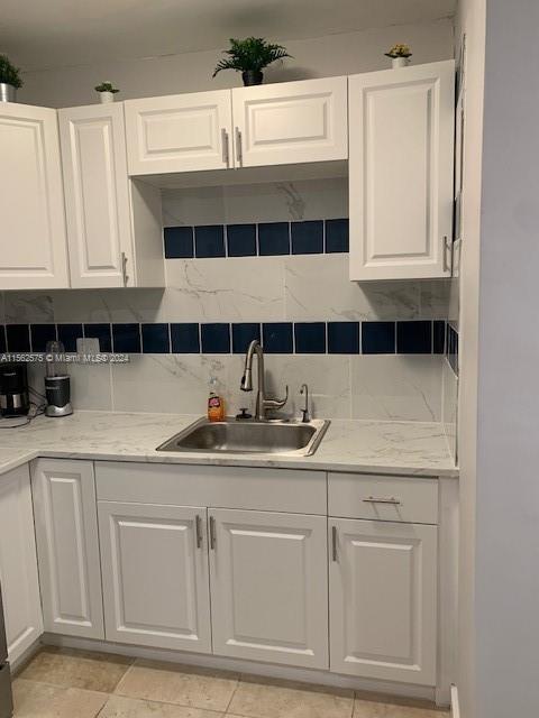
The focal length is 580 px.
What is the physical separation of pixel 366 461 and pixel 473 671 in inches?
29.8

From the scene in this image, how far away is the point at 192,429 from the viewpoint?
2.53 m

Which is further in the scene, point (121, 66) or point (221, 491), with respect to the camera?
point (121, 66)

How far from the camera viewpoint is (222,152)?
226 cm

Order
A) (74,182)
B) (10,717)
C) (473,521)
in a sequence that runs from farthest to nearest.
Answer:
(74,182)
(10,717)
(473,521)

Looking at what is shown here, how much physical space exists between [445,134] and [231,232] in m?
1.00

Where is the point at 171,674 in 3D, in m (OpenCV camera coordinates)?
(-0.38, 1.22, 2.25)

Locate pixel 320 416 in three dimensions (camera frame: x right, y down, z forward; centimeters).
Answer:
(23, 26, 262)

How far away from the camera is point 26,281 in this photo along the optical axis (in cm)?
250

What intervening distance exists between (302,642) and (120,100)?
242 cm

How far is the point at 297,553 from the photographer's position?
208 centimetres

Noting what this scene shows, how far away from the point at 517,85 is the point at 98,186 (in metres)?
1.74

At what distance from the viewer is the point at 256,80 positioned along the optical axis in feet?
7.44

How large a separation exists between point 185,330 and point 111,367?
432 mm

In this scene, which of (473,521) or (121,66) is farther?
(121,66)

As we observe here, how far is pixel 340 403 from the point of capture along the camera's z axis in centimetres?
260

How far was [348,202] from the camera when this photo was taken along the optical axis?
2.43m

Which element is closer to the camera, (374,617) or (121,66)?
(374,617)

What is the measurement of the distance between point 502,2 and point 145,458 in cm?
173

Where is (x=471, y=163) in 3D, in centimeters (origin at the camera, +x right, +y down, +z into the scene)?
(50, -49, 145)

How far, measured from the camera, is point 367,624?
2049 millimetres

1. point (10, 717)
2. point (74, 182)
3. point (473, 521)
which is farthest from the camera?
point (74, 182)

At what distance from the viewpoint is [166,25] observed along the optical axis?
7.62ft
